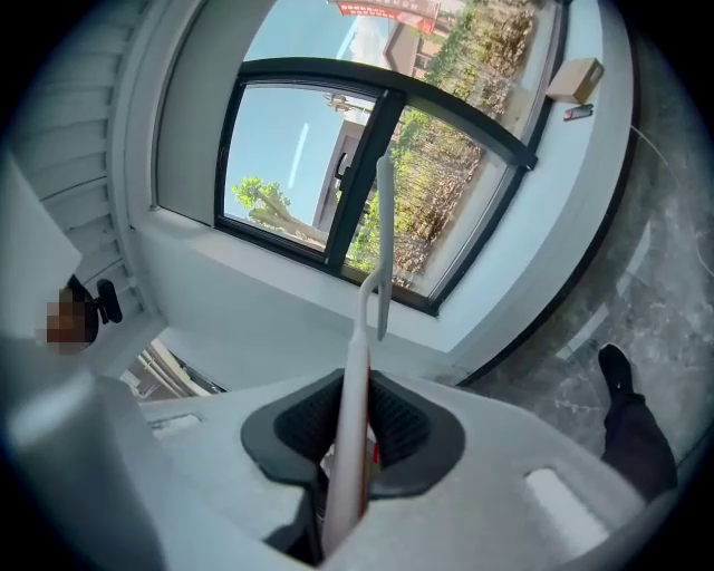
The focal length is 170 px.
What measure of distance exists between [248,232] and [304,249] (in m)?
0.344

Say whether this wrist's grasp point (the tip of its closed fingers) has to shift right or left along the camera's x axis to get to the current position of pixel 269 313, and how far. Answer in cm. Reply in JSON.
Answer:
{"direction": "left", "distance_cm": 39.8}

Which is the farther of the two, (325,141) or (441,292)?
(441,292)

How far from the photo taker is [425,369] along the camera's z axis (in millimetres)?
765

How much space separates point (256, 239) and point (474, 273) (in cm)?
110.9

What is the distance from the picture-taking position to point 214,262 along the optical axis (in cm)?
61.4

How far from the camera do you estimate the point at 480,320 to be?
0.565 meters

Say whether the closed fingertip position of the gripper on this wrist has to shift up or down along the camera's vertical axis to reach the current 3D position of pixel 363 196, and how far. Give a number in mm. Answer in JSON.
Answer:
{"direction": "up", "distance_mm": 439}

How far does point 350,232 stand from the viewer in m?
0.743

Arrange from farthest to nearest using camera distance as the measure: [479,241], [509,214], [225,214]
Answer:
[225,214]
[479,241]
[509,214]

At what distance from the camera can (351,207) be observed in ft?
2.237

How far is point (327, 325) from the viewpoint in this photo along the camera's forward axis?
0.686 metres

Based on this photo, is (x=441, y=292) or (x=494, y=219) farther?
(x=441, y=292)

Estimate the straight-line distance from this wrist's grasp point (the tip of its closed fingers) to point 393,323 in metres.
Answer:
0.626

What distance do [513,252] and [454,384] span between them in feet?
2.463

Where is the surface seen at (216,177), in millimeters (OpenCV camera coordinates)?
(-745, -589, 637)

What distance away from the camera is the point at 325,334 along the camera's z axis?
72.0 cm

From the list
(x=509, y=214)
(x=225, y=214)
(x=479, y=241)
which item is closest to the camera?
(x=509, y=214)

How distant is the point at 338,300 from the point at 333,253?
24.6 cm

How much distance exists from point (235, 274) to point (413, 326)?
0.813 metres

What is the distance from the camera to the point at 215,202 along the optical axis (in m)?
0.715

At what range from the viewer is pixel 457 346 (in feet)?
2.125

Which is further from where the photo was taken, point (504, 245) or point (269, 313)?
point (269, 313)

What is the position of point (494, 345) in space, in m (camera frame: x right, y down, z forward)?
(0.615, 0.252, 0.621)

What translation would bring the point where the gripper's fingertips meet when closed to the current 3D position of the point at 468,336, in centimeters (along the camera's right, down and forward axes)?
(45.6, 13.9, 50.4)

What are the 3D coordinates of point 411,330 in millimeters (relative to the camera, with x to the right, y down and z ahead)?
(231, 182, 713)

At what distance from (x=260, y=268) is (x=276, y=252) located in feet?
0.528
